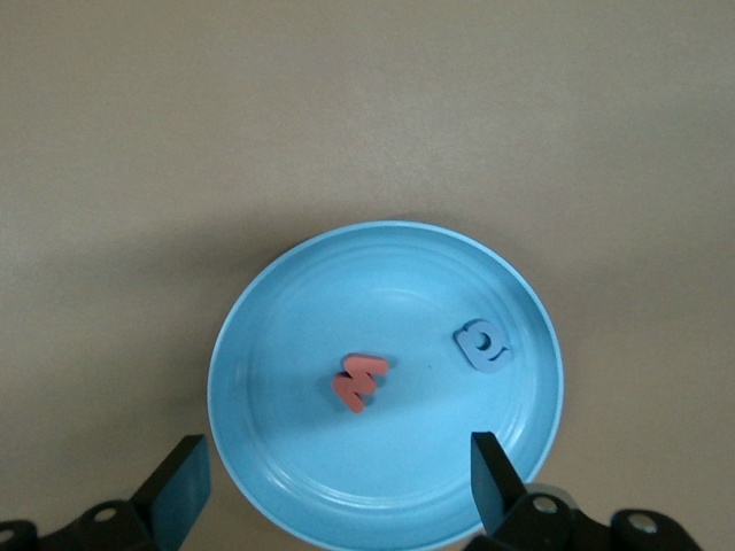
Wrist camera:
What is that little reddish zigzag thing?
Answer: It looks like a toy letter, either an M or a W depending on which way up it is.
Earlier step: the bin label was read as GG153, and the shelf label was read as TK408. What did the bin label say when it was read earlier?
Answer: The bin label was read as GG153.
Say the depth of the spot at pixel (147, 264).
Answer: Approximately 25.1 centimeters.
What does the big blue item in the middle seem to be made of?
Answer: It seems to be made of smooth, slightly shiny plastic.
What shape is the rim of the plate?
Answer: The rim is round.
